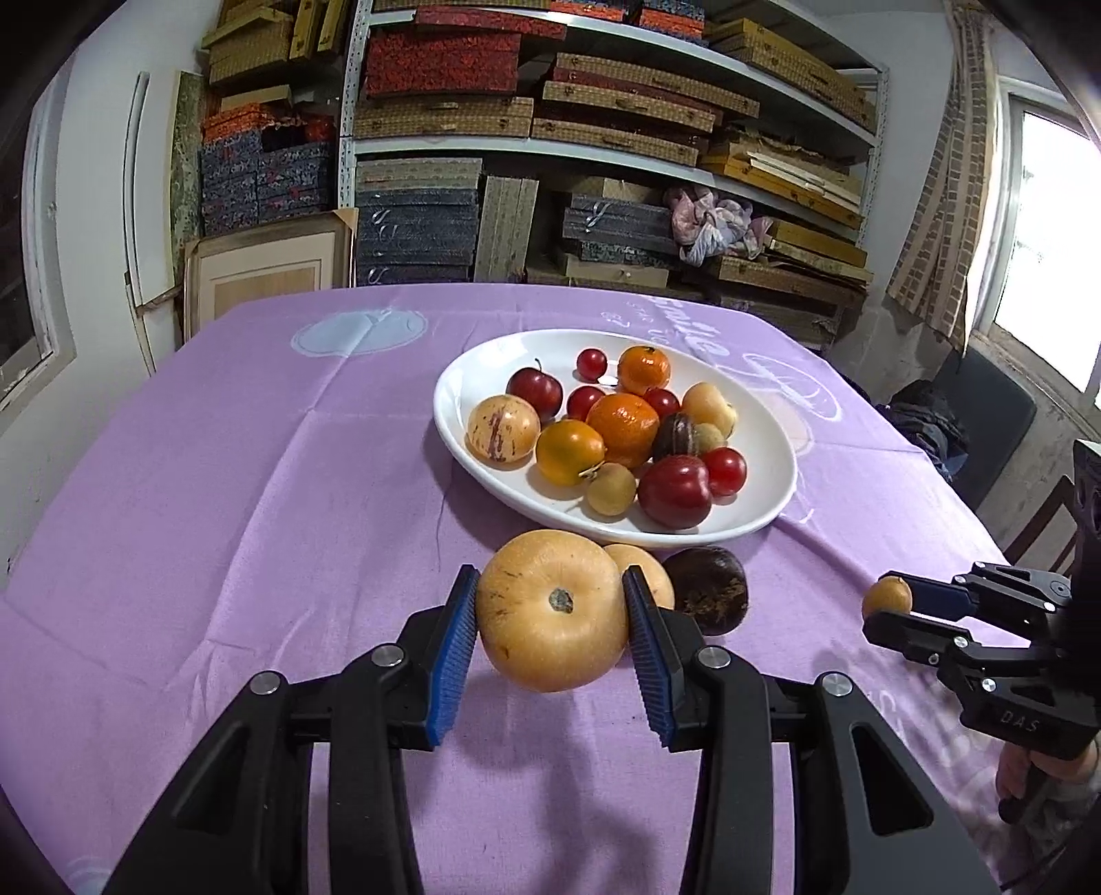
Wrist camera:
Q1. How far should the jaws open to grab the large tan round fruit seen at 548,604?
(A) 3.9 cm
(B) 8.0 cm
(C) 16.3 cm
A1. (A) 3.9 cm

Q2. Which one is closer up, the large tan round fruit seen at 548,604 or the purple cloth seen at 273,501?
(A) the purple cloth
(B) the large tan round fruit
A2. (B) the large tan round fruit

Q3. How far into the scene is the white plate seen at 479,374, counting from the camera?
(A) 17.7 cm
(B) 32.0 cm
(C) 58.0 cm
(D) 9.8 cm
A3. (B) 32.0 cm

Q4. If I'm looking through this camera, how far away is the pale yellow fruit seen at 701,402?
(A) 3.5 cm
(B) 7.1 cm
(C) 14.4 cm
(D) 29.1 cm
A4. (D) 29.1 cm

